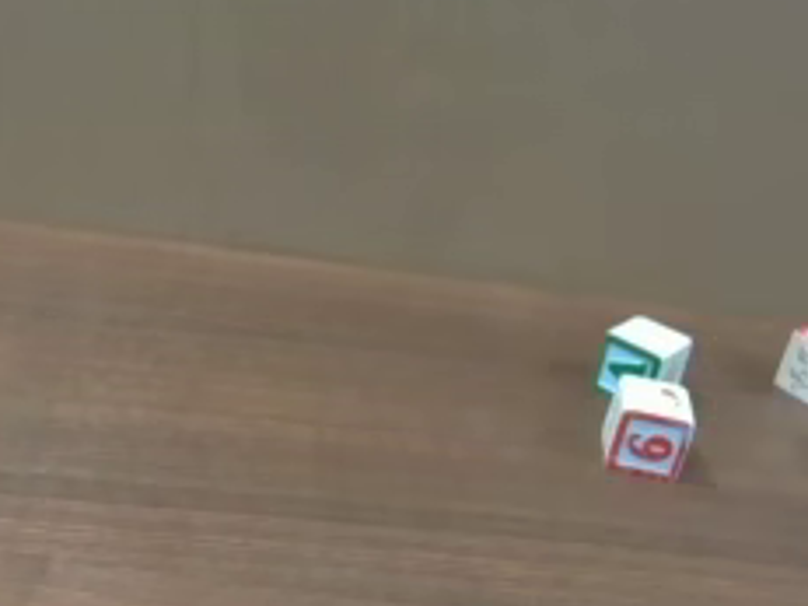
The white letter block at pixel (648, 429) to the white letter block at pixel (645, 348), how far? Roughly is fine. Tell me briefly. Straight line: 6 centimeters.
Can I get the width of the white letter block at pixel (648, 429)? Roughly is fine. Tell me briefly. Looks like 4 centimeters.
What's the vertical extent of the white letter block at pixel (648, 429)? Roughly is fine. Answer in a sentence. Its top is 3 centimeters up.
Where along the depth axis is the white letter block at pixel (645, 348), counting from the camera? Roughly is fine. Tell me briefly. Approximately 51 centimeters.
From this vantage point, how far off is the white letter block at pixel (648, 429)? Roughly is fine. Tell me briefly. 46 centimeters or so.
